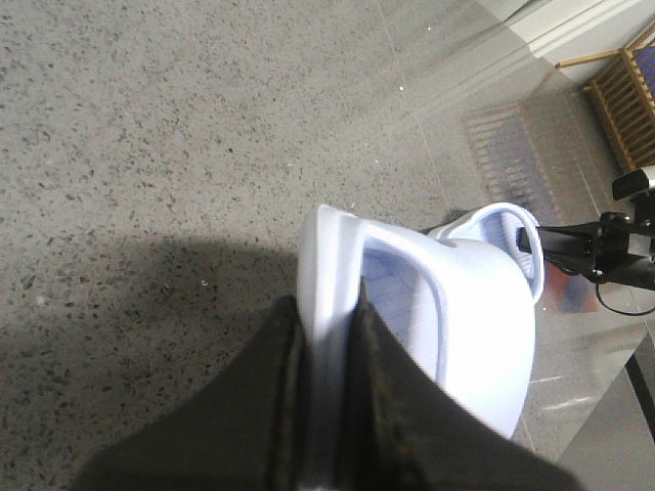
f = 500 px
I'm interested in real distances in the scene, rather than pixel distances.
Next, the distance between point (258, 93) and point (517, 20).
Roughly 77.6 cm
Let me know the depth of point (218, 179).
Roughly 27.0 cm
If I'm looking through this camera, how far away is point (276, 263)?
Roughly 28.0 cm
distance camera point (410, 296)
Roughly 17.1 cm
